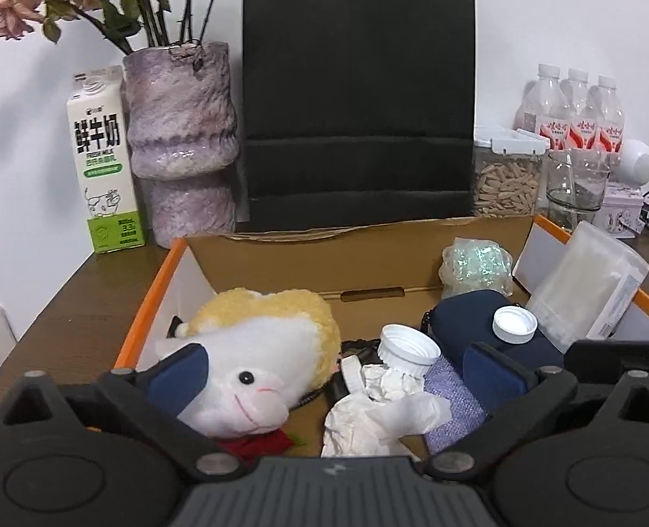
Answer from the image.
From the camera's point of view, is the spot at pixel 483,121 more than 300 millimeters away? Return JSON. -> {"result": true}
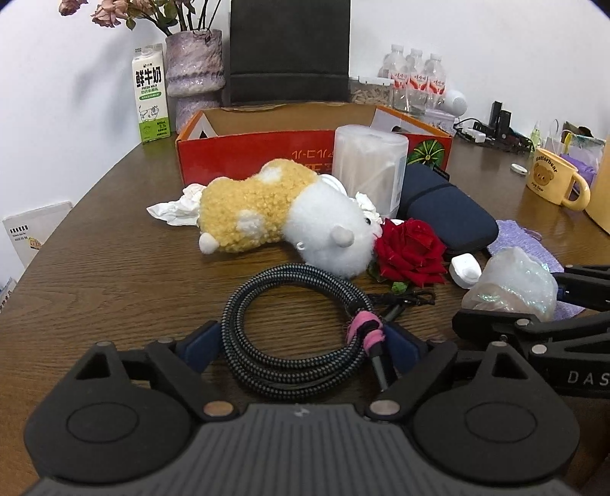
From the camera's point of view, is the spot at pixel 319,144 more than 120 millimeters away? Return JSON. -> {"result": true}
